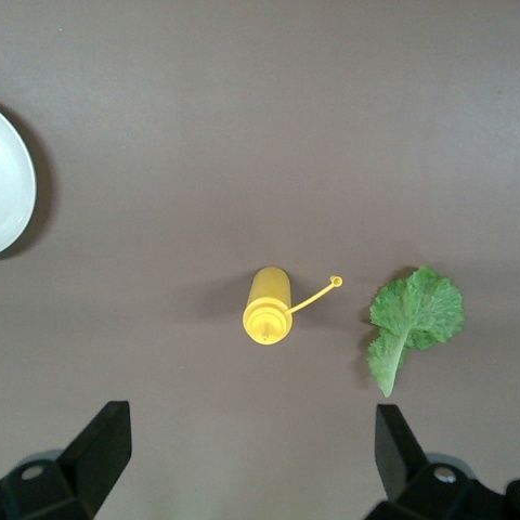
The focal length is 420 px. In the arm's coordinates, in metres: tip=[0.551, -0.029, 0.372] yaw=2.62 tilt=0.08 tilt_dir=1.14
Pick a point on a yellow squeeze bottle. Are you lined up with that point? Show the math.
Yellow squeeze bottle: pixel (268, 311)
Where the gripper would land: (270, 251)
Error right in the image ~ 0.000 m
Error up in the image ~ -0.031 m
Image right, in the arm's axes = (cos(yaw), sin(yaw)) = (cos(2.62), sin(2.62)) = (-0.867, 0.498)
Image up, in the arm's axes = (-sin(yaw), cos(yaw)) = (-0.498, -0.867)
Move = error right * image right + error up * image up = 0.000 * (-0.867, 0.498) + (-0.031) * (-0.498, -0.867) = (0.015, 0.027) m
New position = tip + move = (0.551, -0.029) + (0.015, 0.027) = (0.566, -0.002) m
Length of the move = sqrt(0.015**2 + 0.027**2) = 0.031 m
Lined up (within 0.02 m)? 0.031 >= 0.02, so no
